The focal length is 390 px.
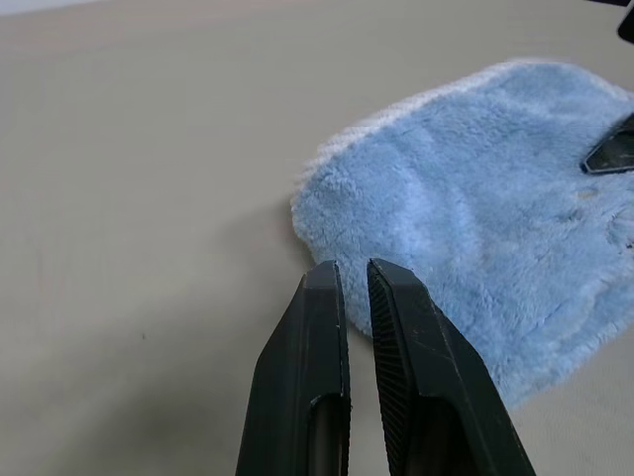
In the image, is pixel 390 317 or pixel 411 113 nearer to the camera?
pixel 390 317

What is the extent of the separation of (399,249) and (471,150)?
0.061 meters

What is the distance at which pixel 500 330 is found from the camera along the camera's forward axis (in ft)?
0.398

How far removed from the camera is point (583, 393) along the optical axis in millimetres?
127

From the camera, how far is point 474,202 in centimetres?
14.9

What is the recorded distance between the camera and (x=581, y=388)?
127 millimetres

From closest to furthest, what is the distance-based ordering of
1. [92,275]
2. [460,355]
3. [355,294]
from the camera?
[460,355]
[355,294]
[92,275]

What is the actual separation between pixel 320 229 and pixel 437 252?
0.041m

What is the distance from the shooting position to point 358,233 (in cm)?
13.2

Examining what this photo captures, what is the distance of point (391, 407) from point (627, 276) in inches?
4.42

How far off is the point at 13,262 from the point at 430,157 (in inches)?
7.42

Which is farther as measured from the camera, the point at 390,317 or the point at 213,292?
the point at 213,292

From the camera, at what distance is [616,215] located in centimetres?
14.2

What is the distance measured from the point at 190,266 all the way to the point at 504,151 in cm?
14.2

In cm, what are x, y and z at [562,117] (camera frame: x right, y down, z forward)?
(10.9, -5.5, 17.2)

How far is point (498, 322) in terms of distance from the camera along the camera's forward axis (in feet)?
0.400

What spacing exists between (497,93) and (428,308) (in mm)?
138

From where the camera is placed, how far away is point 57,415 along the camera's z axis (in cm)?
12.1

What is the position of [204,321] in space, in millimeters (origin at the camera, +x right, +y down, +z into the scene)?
(-42, 31, 145)

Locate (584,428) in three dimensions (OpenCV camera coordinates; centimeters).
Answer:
(8.6, 6.1, 12.3)

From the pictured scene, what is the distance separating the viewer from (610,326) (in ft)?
0.422

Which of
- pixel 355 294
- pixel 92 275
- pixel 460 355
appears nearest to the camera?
pixel 460 355

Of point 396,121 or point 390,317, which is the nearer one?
point 390,317
